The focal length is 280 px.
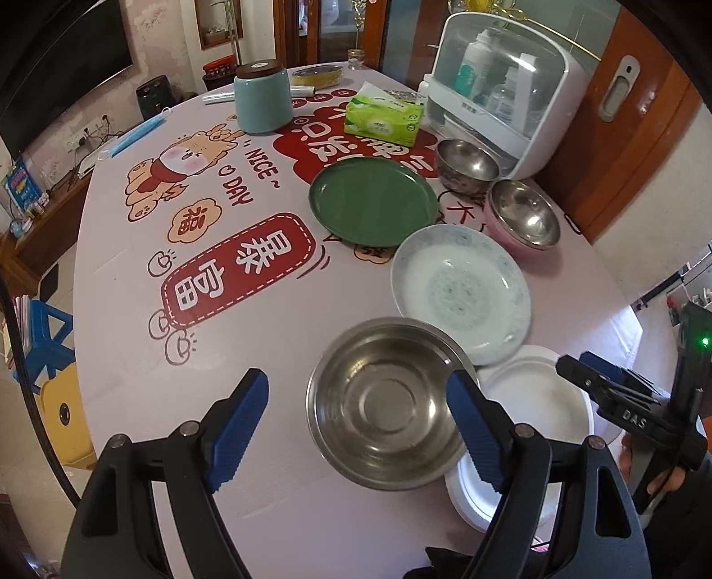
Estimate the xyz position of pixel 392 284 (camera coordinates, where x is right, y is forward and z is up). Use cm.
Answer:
(3.7, 28.5, 0.6)

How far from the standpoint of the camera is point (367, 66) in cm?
69.0

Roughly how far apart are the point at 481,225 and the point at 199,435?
41.4 centimetres

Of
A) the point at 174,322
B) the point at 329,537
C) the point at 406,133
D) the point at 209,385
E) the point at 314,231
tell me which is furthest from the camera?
the point at 406,133

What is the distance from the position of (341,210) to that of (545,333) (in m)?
0.32

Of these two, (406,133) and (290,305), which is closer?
(290,305)

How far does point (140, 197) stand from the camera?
0.37 meters

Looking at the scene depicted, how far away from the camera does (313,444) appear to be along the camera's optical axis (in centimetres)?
23.3

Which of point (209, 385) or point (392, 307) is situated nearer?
point (209, 385)

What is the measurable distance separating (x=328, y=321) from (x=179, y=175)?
389 mm

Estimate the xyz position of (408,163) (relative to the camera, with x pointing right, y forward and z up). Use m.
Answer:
(0.088, 0.429, 0.213)

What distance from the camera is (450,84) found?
40.2cm

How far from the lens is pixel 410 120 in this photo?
408 millimetres

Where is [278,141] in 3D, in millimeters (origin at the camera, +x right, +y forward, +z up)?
(-140, 439, 271)

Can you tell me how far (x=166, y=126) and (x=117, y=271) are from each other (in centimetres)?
44.5

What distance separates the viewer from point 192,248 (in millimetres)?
324

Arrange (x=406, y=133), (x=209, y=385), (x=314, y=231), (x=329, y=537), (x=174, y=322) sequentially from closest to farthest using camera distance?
(x=329, y=537)
(x=209, y=385)
(x=174, y=322)
(x=314, y=231)
(x=406, y=133)

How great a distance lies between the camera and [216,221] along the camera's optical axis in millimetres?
346

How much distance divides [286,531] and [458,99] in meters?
0.65

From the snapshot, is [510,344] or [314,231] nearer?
[510,344]

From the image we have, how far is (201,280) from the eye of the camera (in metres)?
0.30

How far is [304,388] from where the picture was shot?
0.849 ft

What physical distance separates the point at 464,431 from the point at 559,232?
1.156ft
